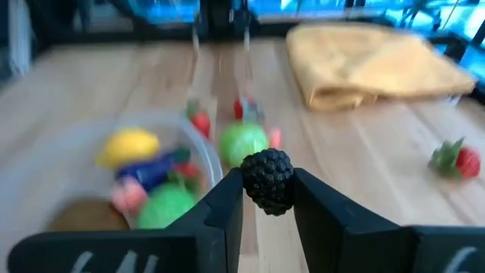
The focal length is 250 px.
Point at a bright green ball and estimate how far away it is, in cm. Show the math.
Location: (243, 140)
Edge pixels: (220, 154), (262, 128)
Size in the image = √((262 − 220)² + (154 − 128)²) = 49 px
True size ≈ 5.0 cm
Distance from the camera = focal length × true size ÷ size in the image = 250 × 5.0 ÷ 49 = 25.5 cm
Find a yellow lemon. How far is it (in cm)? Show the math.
Location: (132, 146)
Edge pixels: (99, 155), (157, 138)
Size in the image = √((157 − 99)² + (155 − 138)²) = 60 px
True size ≈ 5.8 cm
Distance from the camera = focal length × true size ÷ size in the image = 250 × 5.8 ÷ 60 = 24.2 cm
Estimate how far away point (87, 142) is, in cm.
29.2
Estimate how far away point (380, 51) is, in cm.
37.3
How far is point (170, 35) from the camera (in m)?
0.515
